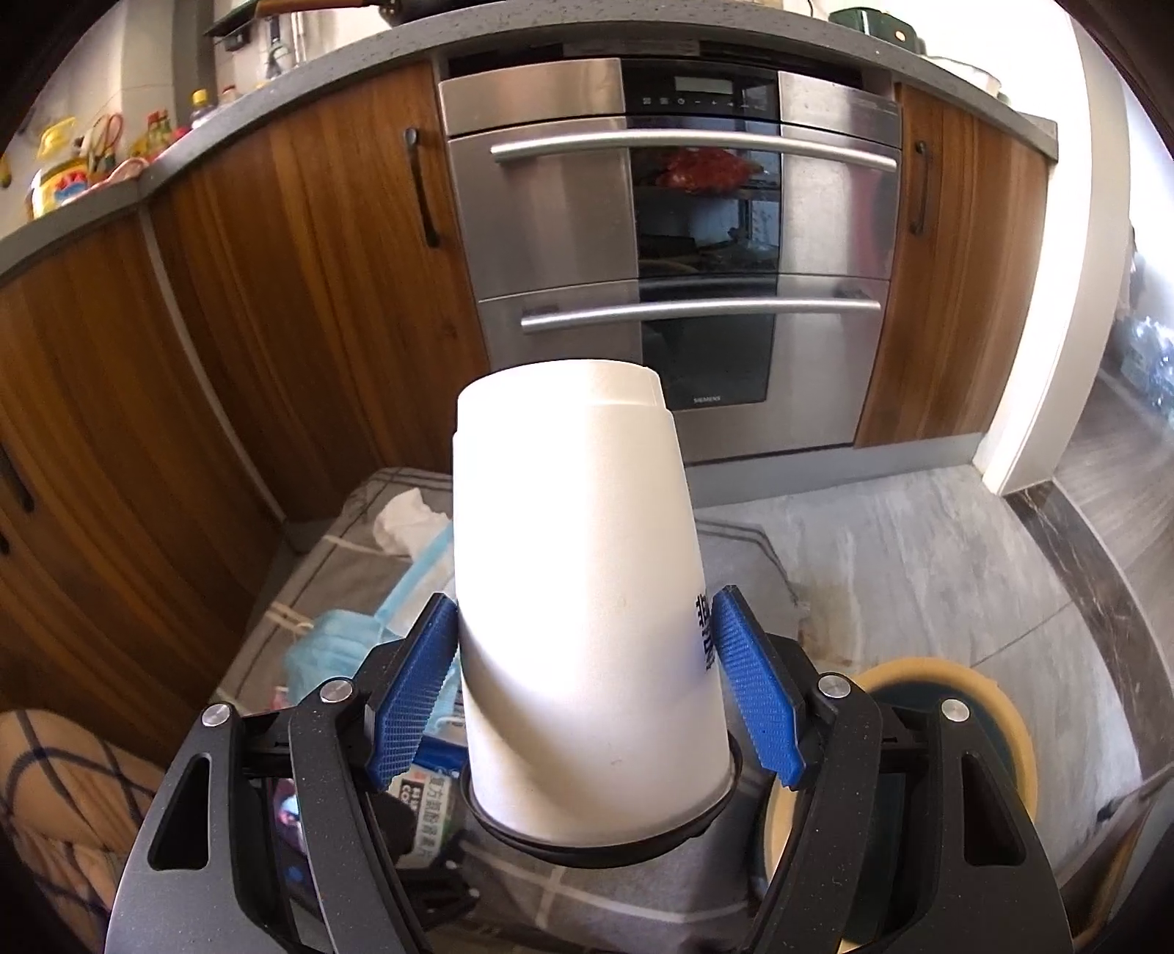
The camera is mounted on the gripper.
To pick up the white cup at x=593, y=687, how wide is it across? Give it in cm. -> About 6.2 cm.
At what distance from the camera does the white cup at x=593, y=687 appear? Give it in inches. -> 3.7 in or so.
